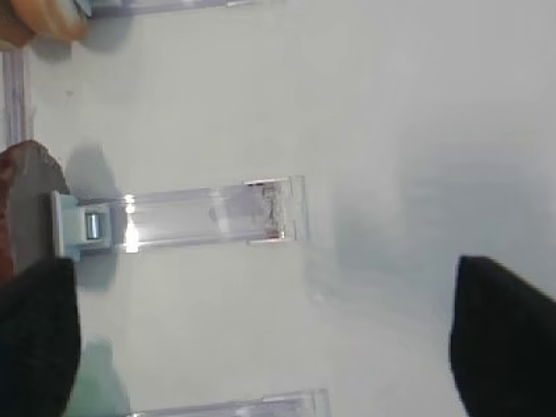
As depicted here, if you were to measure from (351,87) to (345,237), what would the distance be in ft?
0.297

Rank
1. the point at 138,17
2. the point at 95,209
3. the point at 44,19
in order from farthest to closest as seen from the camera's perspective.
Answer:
the point at 138,17 > the point at 95,209 > the point at 44,19

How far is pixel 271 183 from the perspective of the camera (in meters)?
0.385

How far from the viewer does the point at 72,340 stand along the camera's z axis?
0.119m

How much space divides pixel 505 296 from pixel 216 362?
0.980ft

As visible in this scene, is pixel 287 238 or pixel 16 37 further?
pixel 287 238

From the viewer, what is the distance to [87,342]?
385 mm

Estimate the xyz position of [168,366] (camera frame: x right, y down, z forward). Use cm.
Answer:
(-6.4, 9.2, 38.2)

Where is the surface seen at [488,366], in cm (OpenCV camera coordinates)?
(3.4, 2.5, 10.7)

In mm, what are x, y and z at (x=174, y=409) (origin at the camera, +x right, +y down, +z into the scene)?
(-60, 116, 381)

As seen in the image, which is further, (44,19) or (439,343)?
(439,343)

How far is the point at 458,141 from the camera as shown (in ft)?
1.256

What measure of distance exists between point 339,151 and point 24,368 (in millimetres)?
301

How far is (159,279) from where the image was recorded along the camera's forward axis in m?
0.385

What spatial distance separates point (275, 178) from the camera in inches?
15.15

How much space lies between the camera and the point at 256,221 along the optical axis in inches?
15.12

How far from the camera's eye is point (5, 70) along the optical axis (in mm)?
392

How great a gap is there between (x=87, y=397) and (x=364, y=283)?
0.575 feet

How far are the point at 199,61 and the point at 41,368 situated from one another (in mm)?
307

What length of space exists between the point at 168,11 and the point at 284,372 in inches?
8.99

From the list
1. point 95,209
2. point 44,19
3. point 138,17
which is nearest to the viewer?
point 44,19

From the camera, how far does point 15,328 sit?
0.094 m

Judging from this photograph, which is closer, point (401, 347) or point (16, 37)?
point (16, 37)
